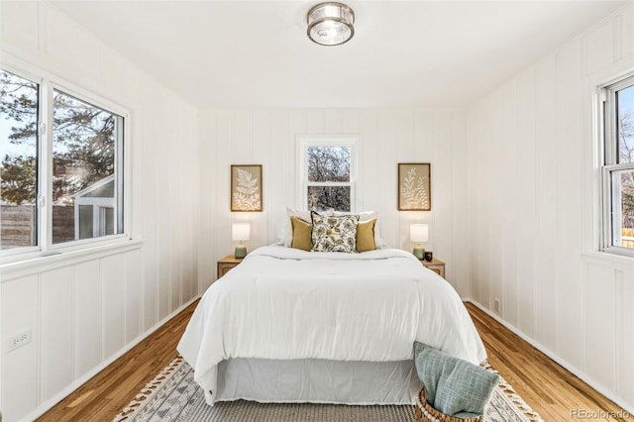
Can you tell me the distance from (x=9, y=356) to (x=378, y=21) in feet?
9.28

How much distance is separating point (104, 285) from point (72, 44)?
1661mm

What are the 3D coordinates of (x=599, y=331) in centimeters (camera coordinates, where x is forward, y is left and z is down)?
(206, -183, 78)

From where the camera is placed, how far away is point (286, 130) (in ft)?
13.2

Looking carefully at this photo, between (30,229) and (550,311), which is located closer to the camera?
(30,229)

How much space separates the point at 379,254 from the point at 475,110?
7.37 feet

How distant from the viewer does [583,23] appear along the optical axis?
6.91ft

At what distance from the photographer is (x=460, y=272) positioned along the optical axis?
13.0 feet

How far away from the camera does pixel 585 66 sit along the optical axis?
7.19 feet

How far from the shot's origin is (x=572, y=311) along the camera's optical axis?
2.29 meters

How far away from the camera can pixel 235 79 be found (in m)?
3.05

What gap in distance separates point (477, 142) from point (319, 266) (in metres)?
2.59

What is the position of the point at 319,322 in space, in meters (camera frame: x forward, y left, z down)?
(1.83, -0.01, 0.64)

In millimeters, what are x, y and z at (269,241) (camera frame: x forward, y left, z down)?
(4027, 594, 381)

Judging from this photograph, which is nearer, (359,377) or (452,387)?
(452,387)

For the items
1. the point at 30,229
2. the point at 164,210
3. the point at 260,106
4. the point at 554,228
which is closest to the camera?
the point at 30,229

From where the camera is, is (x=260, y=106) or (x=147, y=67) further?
(x=260, y=106)

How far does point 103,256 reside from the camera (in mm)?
2314

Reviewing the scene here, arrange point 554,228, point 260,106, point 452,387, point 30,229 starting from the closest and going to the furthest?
point 452,387
point 30,229
point 554,228
point 260,106

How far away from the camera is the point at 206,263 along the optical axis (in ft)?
13.3

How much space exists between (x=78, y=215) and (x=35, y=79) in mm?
887

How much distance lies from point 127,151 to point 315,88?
1.84m

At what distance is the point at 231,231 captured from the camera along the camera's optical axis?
405cm
